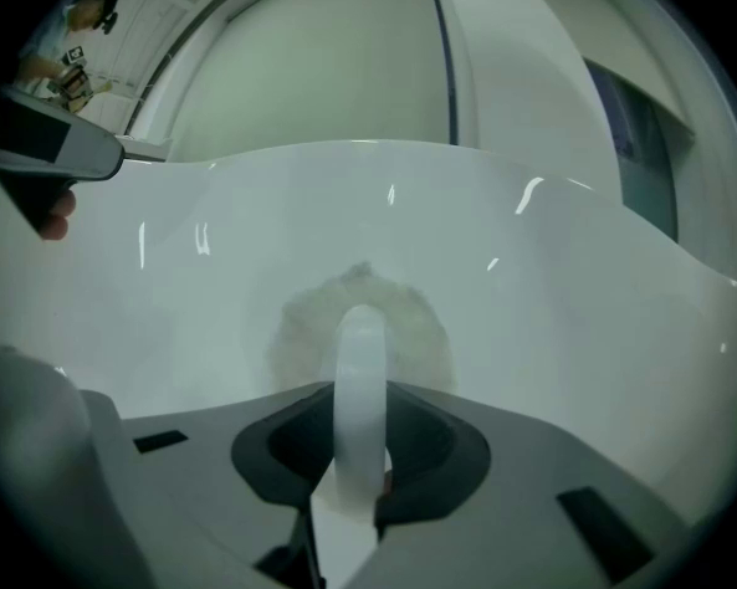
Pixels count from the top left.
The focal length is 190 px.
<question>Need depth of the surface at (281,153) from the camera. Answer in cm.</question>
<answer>16cm.</answer>
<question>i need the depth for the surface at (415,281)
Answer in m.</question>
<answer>Somewhere near 0.14m.</answer>
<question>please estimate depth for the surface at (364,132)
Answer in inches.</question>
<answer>It's 14in away.</answer>
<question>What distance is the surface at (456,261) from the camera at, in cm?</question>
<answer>Roughly 14cm.</answer>
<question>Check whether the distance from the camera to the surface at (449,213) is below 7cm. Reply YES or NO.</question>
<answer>NO</answer>
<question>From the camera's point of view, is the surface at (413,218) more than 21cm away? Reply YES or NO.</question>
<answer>NO</answer>
